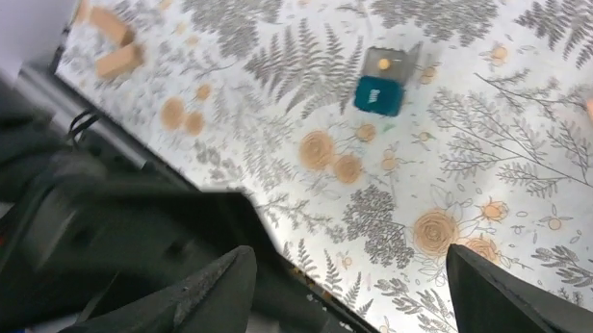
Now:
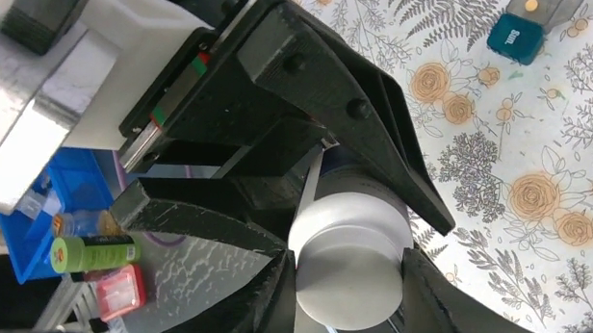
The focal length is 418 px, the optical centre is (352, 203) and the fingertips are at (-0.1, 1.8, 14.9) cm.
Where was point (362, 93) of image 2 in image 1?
[183, 234]
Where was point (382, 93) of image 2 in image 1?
[224, 215]
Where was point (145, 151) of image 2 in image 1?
out of view
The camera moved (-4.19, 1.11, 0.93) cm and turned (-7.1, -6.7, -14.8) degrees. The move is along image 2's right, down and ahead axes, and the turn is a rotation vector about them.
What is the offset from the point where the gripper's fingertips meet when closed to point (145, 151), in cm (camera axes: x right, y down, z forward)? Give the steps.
In image 1: out of view, so can't triangulate
Depth by eye ≈ 15.0 cm
Right of the camera = (x − centre x) × depth ÷ focal length = (145 − 352) × 15.0 ÷ 418 = -7.4 cm
Down from the camera = (y − centre y) × depth ÷ focal length = (151 − 203) × 15.0 ÷ 418 = -1.9 cm
Offset = (right, down, depth) − fingertips = (-7.4, -1.9, 15.0) − (-0.1, 1.8, 14.9) = (-7.3, -3.7, 0.1) cm
Between the fingers? no
